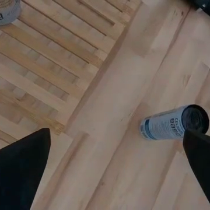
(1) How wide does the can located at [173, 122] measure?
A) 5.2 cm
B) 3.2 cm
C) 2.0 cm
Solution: A)
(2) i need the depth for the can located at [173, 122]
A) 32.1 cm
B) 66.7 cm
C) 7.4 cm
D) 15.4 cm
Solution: A)
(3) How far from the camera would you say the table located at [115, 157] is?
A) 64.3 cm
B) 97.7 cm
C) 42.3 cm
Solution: C)
